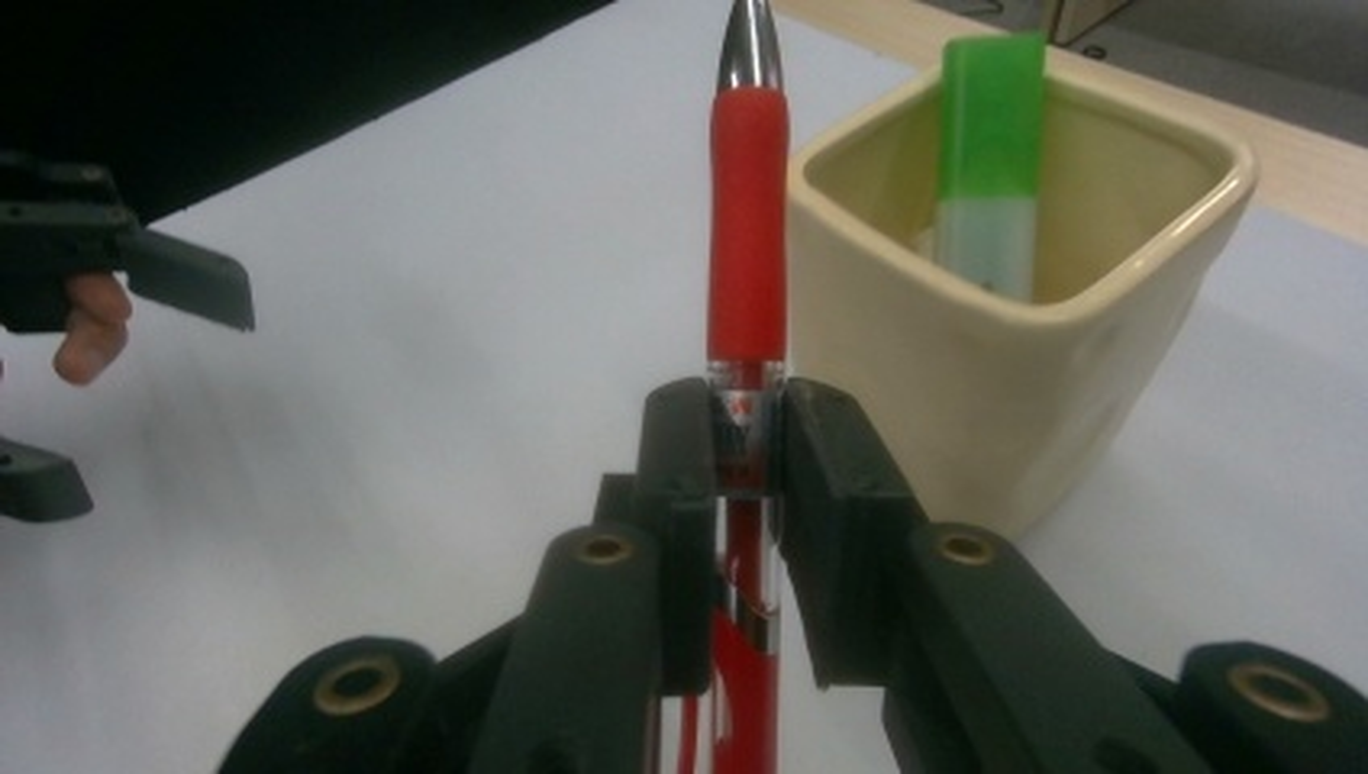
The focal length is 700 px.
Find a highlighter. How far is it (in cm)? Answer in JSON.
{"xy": [988, 66], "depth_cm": 17.1}
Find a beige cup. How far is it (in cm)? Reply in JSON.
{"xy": [995, 382], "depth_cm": 14.6}
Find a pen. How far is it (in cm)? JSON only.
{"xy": [746, 346], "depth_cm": 8.9}
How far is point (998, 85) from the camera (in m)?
0.17
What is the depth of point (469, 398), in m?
0.29
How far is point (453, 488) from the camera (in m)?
0.26
